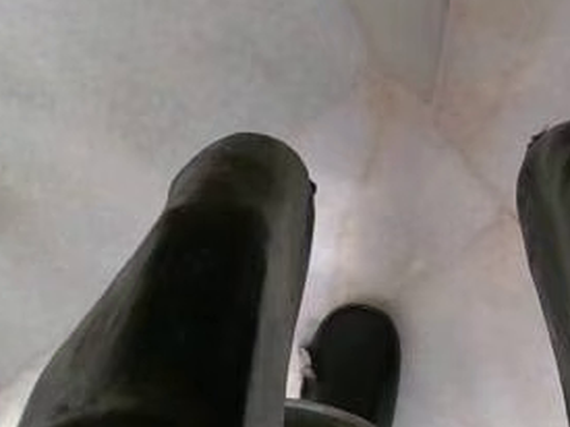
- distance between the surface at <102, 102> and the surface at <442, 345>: 12.7 inches
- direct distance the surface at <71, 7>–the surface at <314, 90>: 7.8 inches
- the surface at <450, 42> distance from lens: 24.8 inches
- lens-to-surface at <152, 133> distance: 25.8 inches
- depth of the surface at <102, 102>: 26.0 inches
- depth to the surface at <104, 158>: 26.0 inches
